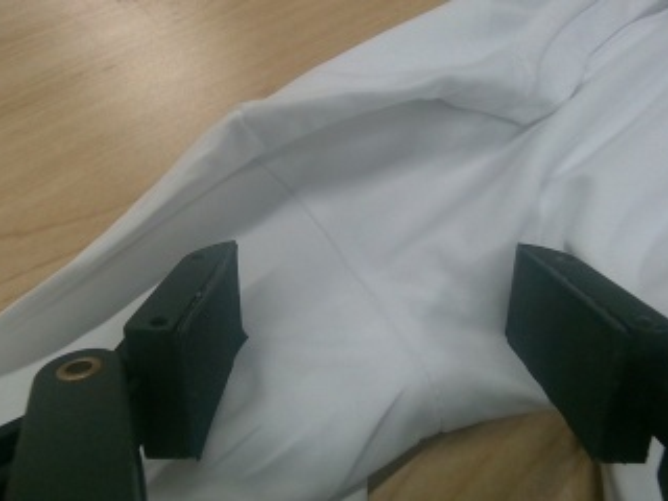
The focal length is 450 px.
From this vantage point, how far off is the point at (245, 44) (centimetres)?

15.7

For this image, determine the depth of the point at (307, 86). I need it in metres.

0.125

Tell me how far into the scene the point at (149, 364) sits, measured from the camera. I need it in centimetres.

6.7

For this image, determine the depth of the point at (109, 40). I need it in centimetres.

15.8

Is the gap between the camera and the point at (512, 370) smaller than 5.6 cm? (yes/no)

No

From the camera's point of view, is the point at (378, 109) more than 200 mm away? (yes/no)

No

